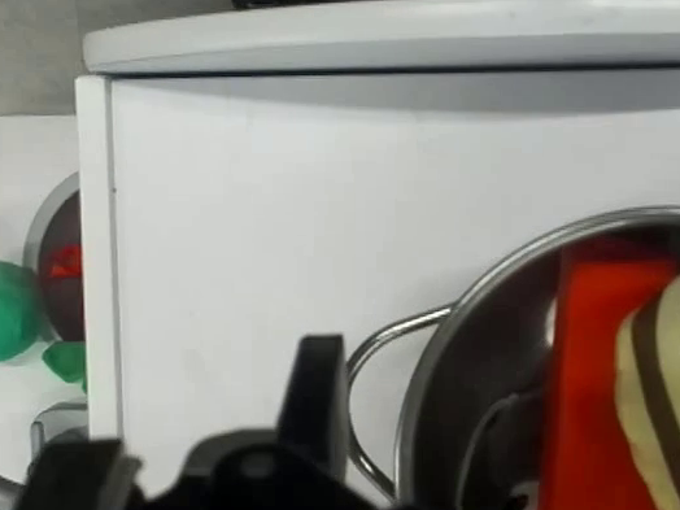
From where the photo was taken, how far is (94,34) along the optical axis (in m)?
0.271

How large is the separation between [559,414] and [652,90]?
0.321ft

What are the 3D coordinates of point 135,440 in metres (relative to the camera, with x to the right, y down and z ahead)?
(-0.060, 0.056, 0.292)

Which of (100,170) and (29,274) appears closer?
(100,170)

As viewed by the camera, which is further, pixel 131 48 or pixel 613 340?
pixel 131 48

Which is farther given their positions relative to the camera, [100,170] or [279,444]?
[100,170]

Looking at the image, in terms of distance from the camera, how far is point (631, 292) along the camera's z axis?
0.229 meters

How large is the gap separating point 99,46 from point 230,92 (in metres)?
0.037

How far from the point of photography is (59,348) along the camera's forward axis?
0.707 metres

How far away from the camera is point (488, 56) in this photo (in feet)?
0.820

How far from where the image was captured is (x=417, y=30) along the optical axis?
220 millimetres

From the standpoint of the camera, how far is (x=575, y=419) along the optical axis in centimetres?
22.8

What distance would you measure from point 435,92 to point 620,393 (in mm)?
107

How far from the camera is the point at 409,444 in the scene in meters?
0.221

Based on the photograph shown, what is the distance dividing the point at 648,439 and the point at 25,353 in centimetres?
59.4

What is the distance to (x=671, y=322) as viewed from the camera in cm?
19.4

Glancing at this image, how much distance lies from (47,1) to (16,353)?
593 mm

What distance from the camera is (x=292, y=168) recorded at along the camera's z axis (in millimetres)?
278

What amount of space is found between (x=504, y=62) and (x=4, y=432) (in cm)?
56.6

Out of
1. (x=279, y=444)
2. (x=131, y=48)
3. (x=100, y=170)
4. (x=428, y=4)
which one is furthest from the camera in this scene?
(x=100, y=170)

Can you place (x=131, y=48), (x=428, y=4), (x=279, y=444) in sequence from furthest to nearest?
1. (x=131, y=48)
2. (x=428, y=4)
3. (x=279, y=444)

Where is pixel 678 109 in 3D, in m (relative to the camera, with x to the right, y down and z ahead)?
(0.095, -0.041, 0.261)

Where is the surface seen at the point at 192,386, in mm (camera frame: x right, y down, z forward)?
(-43, 39, 288)
